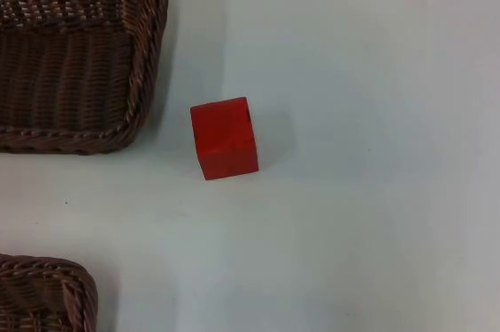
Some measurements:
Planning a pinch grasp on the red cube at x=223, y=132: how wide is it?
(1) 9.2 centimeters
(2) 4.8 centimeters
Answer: 2
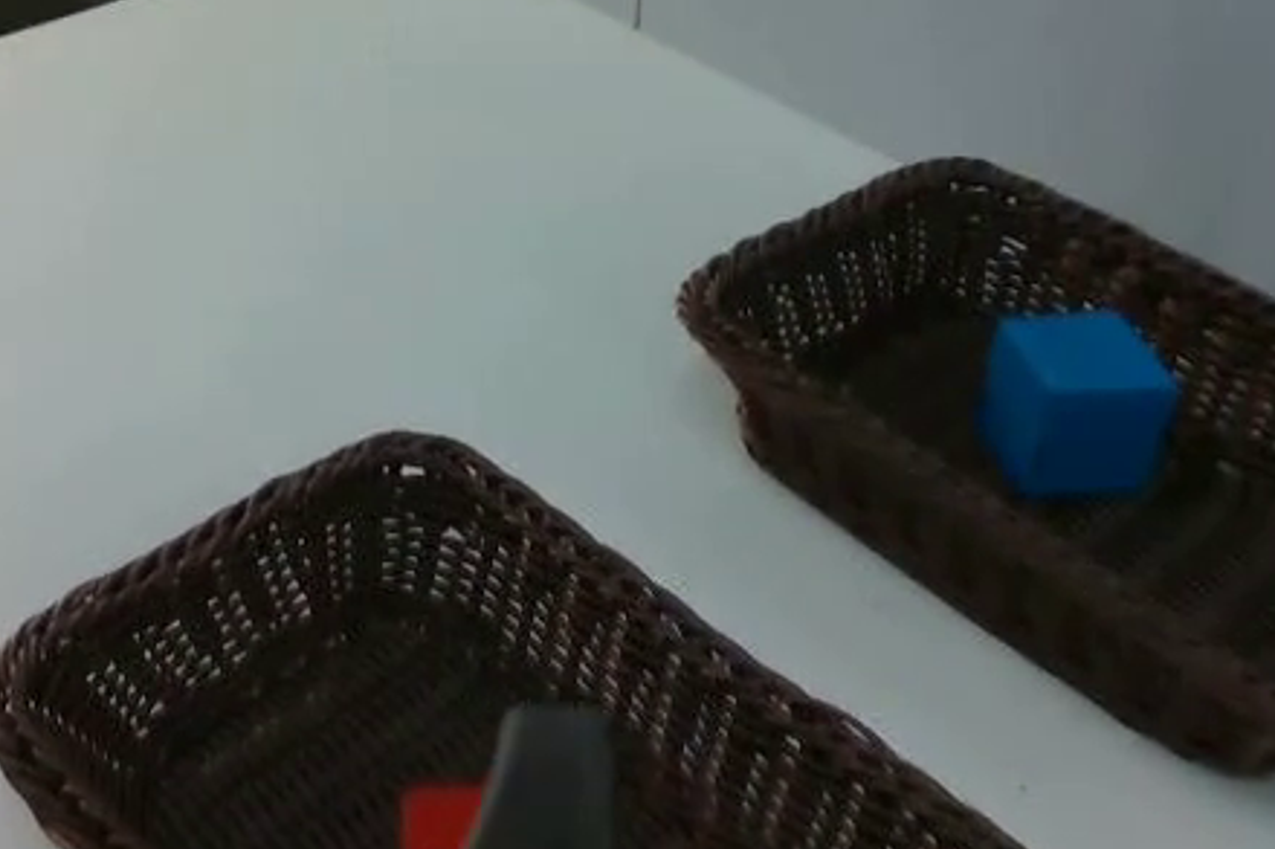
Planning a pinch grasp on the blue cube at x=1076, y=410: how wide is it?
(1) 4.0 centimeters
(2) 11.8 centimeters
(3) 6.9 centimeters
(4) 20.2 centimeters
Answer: 3
